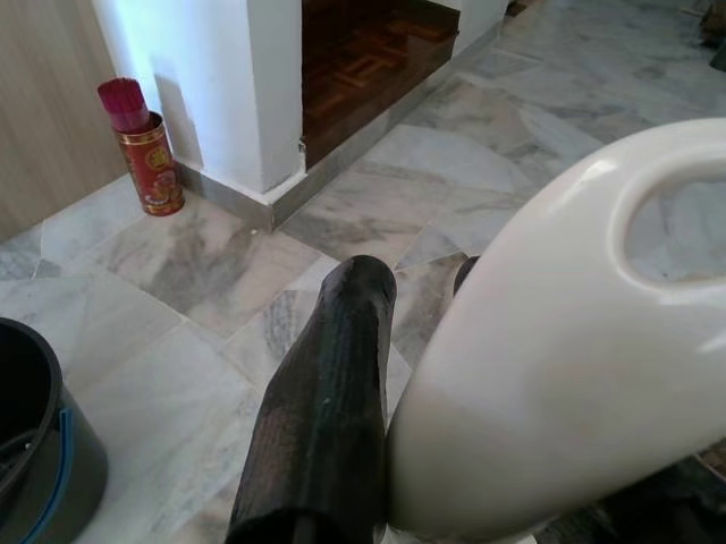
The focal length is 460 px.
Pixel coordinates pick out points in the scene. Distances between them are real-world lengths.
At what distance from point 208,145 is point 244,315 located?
0.41 meters

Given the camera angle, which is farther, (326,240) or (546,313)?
(326,240)

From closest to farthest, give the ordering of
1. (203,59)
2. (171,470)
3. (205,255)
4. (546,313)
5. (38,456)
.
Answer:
(546,313)
(38,456)
(171,470)
(203,59)
(205,255)

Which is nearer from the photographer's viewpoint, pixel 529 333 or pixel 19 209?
pixel 529 333

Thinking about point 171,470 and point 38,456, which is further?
point 171,470

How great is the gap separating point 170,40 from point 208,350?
0.63 m

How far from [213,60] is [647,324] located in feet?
3.17

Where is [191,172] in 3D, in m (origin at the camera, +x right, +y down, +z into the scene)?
(-0.439, -0.237, 1.132)

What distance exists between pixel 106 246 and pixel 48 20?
466 millimetres

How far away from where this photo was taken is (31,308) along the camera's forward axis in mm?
912

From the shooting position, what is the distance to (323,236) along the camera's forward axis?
1128mm

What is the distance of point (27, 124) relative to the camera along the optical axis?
0.95 m

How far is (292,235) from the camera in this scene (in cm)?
111.9

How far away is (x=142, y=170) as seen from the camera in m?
1.01

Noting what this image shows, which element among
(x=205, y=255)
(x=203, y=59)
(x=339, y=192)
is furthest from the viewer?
(x=339, y=192)

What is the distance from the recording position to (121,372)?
849mm

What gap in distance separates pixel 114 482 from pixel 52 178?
2.340 feet

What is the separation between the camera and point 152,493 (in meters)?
0.73

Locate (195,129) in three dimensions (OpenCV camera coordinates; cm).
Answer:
(-39.2, -31.6, 103.5)

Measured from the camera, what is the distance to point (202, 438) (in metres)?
0.79

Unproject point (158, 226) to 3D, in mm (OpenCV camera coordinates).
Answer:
(-504, -100, 1092)

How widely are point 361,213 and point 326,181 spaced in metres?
0.14

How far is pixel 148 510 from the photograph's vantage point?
2.342ft
